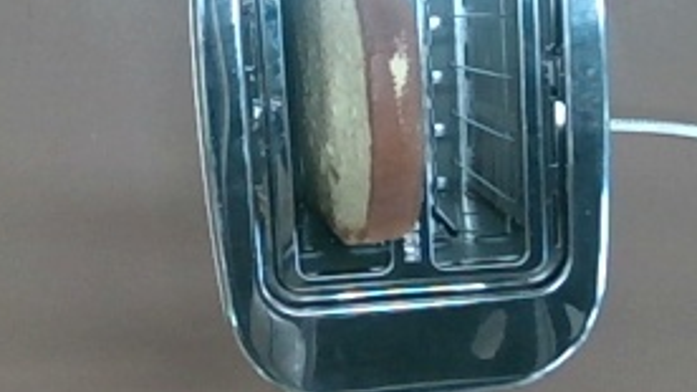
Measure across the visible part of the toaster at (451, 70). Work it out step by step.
Real span ≈ 15.3 cm
Opposite edges: (196, 82), (605, 63)
Span in pixels = √((605 − 196)² + (82 − 63)²) = 409 px
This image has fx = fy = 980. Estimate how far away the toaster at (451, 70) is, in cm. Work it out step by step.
Depth = focal length × real span / span in pixels = 980 × 15.3 / 409 = 36.7 cm
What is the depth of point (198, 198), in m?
0.56
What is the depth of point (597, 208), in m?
0.37
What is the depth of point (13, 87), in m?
0.55
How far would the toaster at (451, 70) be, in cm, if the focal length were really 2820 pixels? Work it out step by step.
Depth = focal length × real span / span in pixels = 2820 × 15.3 / 409 = 105.5 cm
